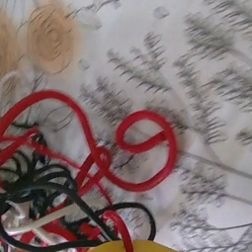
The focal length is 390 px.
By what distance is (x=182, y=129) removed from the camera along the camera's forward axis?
11.5 cm

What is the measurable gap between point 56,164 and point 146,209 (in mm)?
46

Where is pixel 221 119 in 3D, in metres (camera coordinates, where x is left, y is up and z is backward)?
(-0.026, 0.002, -0.106)

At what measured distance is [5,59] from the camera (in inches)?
6.61

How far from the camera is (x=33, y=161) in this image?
0.165 m

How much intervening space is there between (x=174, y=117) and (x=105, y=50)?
0.110 feet

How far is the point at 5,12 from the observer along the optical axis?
160mm

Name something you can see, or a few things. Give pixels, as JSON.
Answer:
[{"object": "red cable", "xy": [52, 134]}]

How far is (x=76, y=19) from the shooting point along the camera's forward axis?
13.4cm

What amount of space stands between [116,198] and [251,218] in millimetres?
51

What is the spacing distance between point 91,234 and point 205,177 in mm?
52

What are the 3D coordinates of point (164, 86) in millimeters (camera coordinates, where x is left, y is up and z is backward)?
(-12, 12, -116)

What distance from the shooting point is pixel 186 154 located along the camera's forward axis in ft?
0.382

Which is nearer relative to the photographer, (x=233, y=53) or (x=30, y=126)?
(x=233, y=53)

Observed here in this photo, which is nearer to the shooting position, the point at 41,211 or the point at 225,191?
the point at 225,191

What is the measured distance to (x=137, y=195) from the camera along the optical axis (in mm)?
133

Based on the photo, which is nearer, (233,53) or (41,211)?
(233,53)

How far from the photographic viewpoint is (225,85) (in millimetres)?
103
